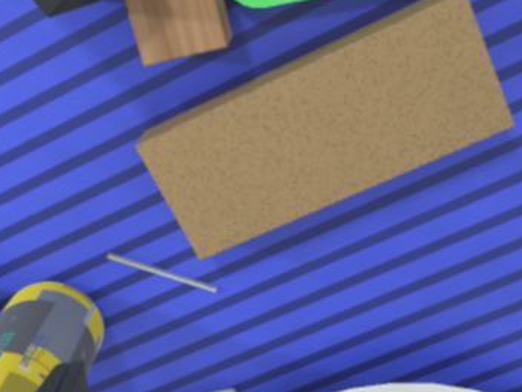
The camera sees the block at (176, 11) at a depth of 26.1 cm.
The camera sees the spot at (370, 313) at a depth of 35.0 cm.
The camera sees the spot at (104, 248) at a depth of 34.0 cm.
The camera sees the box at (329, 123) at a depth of 28.5 cm.
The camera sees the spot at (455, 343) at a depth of 35.6 cm.
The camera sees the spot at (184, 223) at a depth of 30.5 cm.
